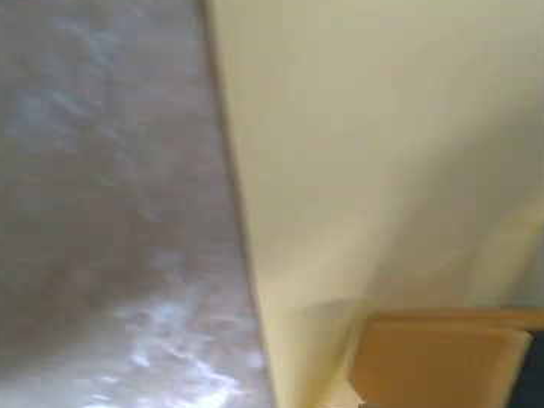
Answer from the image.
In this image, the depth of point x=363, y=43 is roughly 12 cm.
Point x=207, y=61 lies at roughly 11 cm from the camera.
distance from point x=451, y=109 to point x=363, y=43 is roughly 3 cm
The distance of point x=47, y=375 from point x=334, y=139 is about 7 cm.
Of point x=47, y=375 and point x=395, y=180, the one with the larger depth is point x=395, y=180.
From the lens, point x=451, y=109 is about 14 cm away.
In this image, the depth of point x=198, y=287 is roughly 12 cm.
